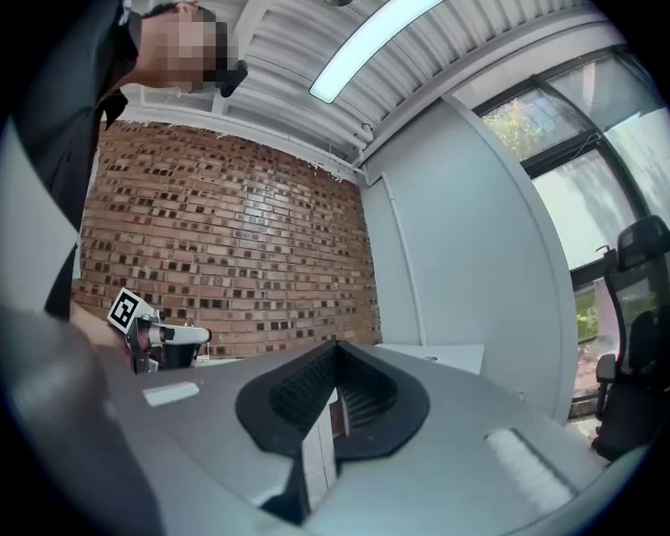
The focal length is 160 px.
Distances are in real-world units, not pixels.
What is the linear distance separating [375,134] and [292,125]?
0.92 metres

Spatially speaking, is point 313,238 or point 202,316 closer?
point 202,316

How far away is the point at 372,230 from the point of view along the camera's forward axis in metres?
1.57

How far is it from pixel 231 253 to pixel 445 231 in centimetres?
140.0

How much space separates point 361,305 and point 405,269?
0.47 m

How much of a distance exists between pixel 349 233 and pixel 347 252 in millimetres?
205

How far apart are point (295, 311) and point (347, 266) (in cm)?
56.9

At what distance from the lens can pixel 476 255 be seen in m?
0.80

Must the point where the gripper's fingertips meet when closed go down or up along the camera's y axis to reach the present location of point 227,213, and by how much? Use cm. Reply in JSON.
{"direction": "up", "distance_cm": 38.2}

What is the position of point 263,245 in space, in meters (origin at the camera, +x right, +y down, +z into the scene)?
(-0.482, -0.123, 0.955)

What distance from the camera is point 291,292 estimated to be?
982 mm

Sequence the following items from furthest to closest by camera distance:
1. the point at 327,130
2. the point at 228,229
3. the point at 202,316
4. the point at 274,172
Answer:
the point at 327,130 → the point at 274,172 → the point at 228,229 → the point at 202,316

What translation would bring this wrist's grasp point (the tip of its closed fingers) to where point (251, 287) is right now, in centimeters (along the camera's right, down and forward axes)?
(-49.6, 7.9, 74.1)

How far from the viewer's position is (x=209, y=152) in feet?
2.79

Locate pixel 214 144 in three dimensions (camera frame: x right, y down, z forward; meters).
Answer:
(-0.982, -0.946, 0.875)

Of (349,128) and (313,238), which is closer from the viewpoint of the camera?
(313,238)

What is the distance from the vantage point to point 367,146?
1.53 metres

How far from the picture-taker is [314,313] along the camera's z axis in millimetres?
1031

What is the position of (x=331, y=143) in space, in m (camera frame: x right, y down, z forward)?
(-0.087, -1.473, 1.655)

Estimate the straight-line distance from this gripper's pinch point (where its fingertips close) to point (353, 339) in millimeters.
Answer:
1171

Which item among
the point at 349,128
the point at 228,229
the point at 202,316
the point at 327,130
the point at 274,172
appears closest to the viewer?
the point at 202,316

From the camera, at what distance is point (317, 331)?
100.5 centimetres

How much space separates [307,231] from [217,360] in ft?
3.31

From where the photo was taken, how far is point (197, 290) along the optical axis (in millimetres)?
666

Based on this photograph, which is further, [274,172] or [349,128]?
[349,128]

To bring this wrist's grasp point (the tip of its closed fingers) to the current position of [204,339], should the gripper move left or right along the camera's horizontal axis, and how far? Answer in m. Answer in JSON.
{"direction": "left", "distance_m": 0.210}

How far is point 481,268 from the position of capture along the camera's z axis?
30.39 inches
